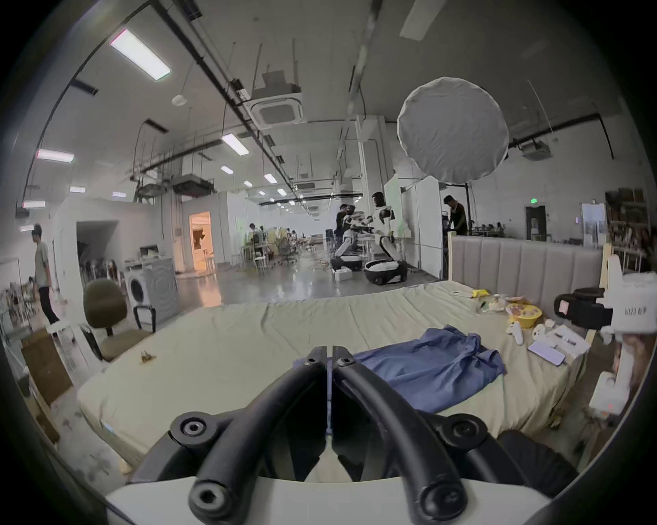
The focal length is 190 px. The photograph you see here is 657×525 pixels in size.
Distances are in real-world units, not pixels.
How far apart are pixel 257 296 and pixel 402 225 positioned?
323.2 centimetres

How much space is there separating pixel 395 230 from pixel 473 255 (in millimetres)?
3199

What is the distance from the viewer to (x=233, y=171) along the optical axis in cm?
681.6

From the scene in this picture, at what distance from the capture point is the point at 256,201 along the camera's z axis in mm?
7421

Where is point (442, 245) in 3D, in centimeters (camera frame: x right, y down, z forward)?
(180.3, -27.7, 274.4)

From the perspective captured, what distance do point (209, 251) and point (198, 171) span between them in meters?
3.21

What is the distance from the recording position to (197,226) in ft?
21.15

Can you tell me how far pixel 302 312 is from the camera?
107.5 centimetres

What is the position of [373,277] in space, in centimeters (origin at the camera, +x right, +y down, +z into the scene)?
(74.3, 22.9, 319.9)

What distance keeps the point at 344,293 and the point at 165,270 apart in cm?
268.7

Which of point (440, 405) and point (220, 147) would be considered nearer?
point (440, 405)

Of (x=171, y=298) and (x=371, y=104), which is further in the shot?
(x=371, y=104)

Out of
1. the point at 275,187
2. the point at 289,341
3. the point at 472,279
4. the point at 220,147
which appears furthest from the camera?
the point at 275,187

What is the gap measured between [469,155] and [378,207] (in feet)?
7.07

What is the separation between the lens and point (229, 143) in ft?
12.22

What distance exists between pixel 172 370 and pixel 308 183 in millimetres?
8138

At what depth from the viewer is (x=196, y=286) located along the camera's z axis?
4.24 meters

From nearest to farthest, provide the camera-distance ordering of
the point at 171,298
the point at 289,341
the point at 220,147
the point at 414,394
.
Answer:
the point at 414,394, the point at 289,341, the point at 171,298, the point at 220,147

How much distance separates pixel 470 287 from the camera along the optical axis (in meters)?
1.10

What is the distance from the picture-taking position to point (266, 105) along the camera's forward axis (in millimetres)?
2506

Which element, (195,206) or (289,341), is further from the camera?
(195,206)

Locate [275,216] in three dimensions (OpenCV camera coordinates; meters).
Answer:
(-2.100, -1.831, 7.337)

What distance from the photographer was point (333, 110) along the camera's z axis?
516.7cm
